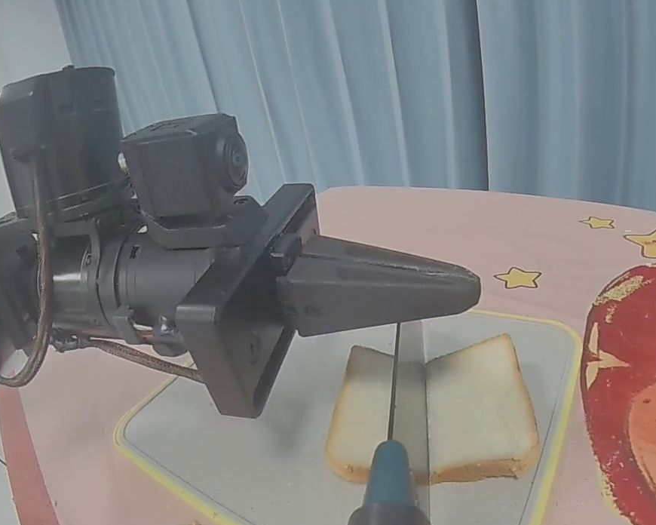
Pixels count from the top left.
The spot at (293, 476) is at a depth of 6.7 inches.
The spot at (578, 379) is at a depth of 7.1 inches.
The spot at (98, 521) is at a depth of 6.8 inches.
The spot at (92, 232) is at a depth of 6.4 inches.
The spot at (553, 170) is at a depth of 34.4 inches.
